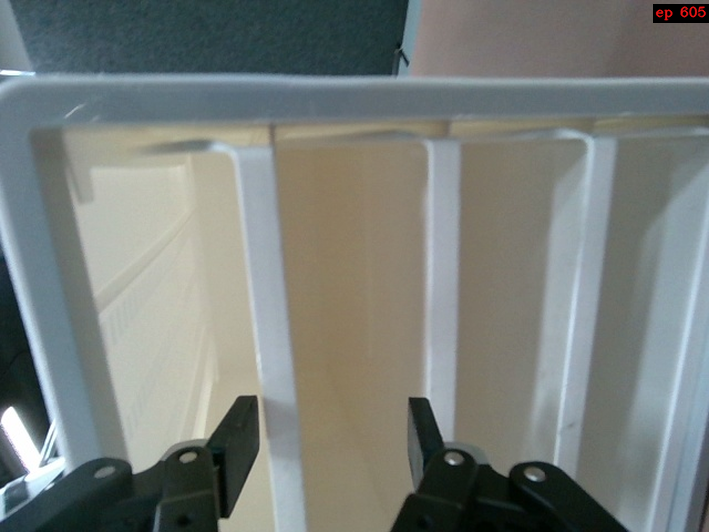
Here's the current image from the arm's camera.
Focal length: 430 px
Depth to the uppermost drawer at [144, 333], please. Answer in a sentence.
In camera coordinates, the uppermost drawer at [144, 333] has a depth of 22.9 cm.

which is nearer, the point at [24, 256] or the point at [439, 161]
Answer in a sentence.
Weighing the point at [24, 256] against the point at [439, 161] for camera distance, the nearer is the point at [24, 256].

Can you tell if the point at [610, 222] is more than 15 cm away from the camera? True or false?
True.

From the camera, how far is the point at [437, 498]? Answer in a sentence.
From the look of it, the point at [437, 498] is 9.2 cm from the camera.

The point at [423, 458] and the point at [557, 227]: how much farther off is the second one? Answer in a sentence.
The point at [557, 227] sits deeper in the scene than the point at [423, 458], by 6.9 cm.

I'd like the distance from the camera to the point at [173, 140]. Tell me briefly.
The point at [173, 140] is at a depth of 13.5 cm.

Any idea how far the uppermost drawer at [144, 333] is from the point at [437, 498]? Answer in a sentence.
The Euclidean distance from the uppermost drawer at [144, 333] to the point at [437, 498] measures 19.1 cm.

